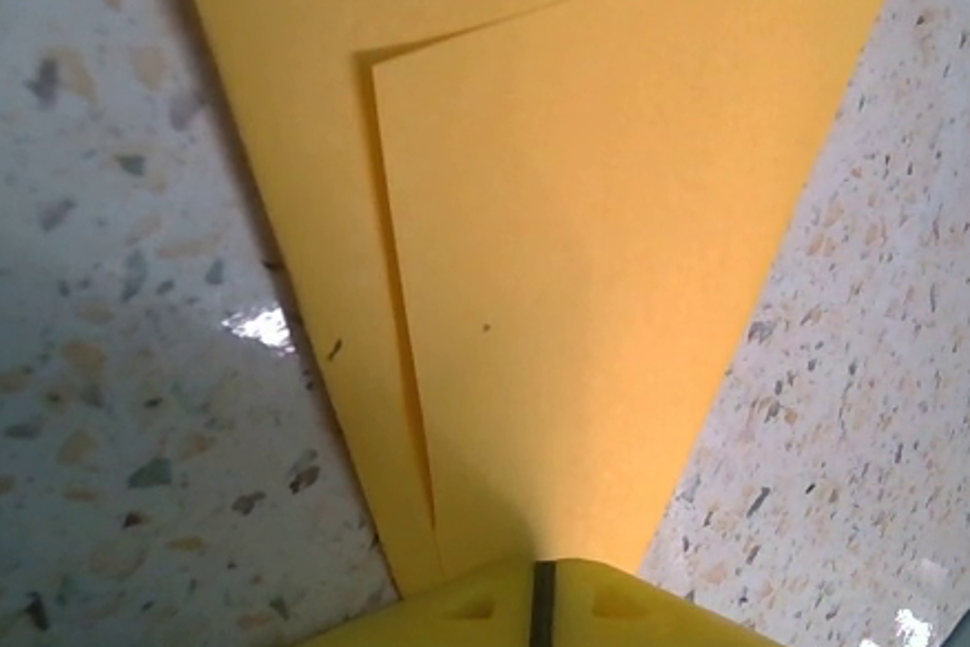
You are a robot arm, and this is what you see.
(1) how far do I still have to push forward to be even with the orange-yellow paper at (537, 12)
Answer in m. Format: JSON
Solution: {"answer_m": 0.007}
(2) Across and up/down, how far is the orange-yellow paper from where the TCP is pointing (m)? Format: JSON Count right and down as positive.
Solution: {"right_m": -0.001, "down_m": -0.061}
